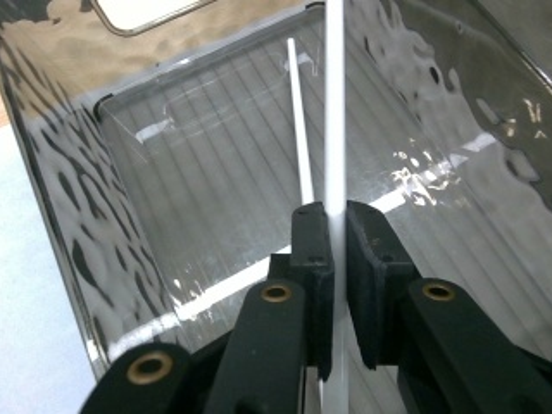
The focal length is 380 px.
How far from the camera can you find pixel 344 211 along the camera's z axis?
0.098m

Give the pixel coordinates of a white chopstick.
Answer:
(335,104)

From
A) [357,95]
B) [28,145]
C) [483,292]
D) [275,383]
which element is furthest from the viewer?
[357,95]

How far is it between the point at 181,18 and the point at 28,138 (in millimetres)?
109

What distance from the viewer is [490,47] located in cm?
12.4

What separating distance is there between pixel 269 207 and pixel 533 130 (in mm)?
114

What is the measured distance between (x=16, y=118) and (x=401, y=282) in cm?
12.3

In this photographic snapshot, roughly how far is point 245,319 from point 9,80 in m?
0.123

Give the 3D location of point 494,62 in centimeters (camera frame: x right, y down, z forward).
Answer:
(7.7, -5.1, 12.6)

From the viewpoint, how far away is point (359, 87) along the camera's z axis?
7.90 inches

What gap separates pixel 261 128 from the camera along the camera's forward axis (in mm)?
198

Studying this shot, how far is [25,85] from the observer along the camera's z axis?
0.460 feet

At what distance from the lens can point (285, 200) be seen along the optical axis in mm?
184

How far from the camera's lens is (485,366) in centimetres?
5.0

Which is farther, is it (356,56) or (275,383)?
(356,56)

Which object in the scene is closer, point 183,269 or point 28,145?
point 28,145

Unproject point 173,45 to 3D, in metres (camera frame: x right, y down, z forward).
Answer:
(-0.055, -0.087, 0.206)

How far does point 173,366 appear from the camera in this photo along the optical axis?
58 millimetres
